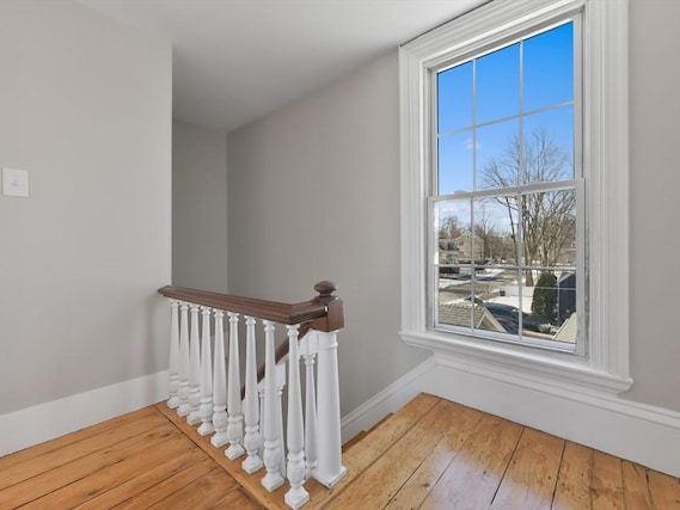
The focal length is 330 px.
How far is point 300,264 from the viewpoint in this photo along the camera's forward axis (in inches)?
115

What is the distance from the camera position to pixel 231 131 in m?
3.63

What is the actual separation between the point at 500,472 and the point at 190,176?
136 inches

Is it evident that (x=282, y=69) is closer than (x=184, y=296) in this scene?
No

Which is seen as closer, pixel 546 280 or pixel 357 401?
pixel 546 280

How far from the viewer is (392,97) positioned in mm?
2206

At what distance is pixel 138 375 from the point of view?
1976 millimetres

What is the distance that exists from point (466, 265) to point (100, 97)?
232cm

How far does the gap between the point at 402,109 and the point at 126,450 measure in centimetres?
242

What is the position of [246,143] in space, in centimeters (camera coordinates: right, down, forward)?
(-98, -117, 344)

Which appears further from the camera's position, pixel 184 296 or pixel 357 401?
pixel 357 401

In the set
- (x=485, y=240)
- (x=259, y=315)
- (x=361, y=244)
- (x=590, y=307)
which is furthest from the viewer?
(x=361, y=244)

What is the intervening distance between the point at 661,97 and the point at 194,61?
2.63m

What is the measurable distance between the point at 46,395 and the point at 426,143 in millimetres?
2529

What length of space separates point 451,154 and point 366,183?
0.61 m

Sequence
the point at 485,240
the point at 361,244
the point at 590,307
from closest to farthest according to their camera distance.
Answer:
1. the point at 590,307
2. the point at 485,240
3. the point at 361,244

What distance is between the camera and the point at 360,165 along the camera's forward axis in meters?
2.40

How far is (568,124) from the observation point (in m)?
1.62

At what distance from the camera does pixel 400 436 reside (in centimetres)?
160

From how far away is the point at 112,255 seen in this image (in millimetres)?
1873

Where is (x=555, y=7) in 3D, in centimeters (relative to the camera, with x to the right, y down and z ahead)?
(105, -120, 159)

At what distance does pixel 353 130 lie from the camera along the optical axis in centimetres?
245

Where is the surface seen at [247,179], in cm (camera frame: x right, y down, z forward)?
(-96, -79, 342)
